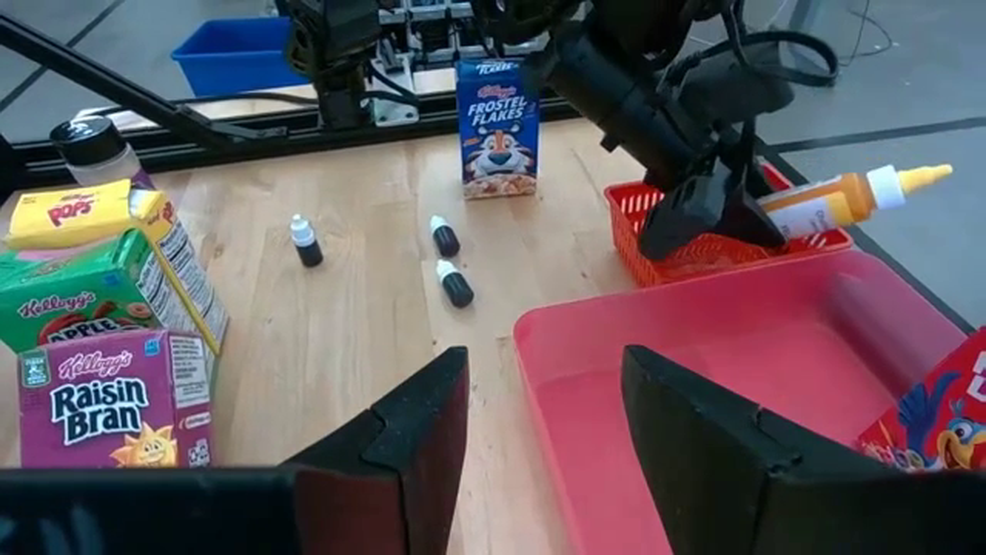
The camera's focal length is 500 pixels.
Question: Relative to the gripper, is the red tray at (712, 258) positioned on the left or the right in this image?
Answer: Right

Question: Hey, quick one: is the bottle at (832, 202) or the blue-white cereal box at (496, 124) farther from the gripper's fingertips?
Answer: The blue-white cereal box

Question: Does the blue-white cereal box at (496, 124) need to move down or up in the image so that it reaches the red tray at (712, 258)?
Answer: Down

